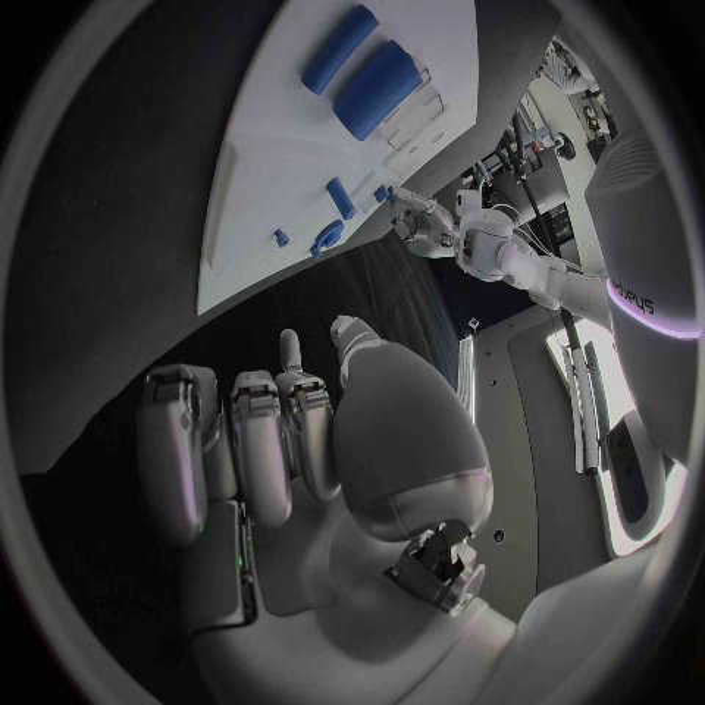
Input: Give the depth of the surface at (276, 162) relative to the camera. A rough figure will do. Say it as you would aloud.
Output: eleven centimetres
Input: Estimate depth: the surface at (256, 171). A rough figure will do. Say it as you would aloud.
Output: ten centimetres
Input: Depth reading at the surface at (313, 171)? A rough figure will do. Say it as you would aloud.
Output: fourteen centimetres
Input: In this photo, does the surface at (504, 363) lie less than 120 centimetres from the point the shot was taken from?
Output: no
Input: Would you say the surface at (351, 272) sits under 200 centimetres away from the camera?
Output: yes
